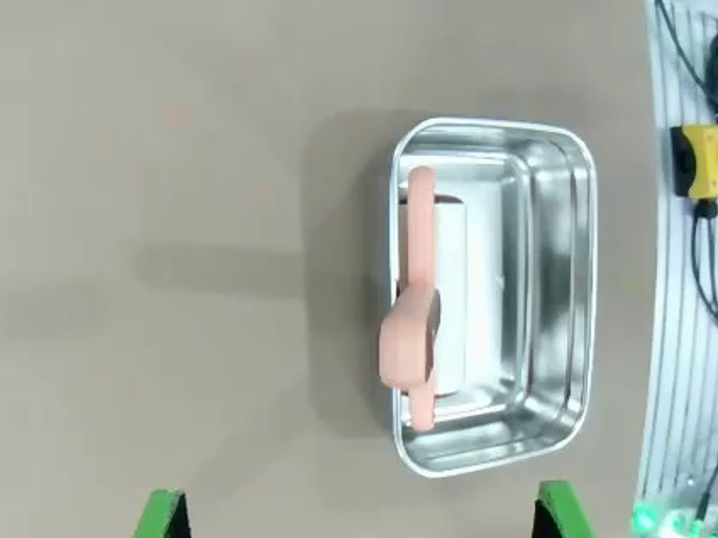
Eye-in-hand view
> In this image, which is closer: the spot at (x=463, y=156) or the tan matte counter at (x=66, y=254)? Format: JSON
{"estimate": "tan matte counter at (x=66, y=254)"}
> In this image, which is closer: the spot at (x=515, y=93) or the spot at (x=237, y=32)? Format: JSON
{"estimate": "spot at (x=237, y=32)"}
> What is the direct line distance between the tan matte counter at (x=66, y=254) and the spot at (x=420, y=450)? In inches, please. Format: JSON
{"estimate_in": 8.5}
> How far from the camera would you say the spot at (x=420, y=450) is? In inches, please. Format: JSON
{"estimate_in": 12.8}
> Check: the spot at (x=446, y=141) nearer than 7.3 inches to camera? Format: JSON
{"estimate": false}
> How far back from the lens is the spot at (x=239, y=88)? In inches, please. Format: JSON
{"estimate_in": 12.3}
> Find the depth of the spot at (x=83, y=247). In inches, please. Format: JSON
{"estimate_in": 11.4}
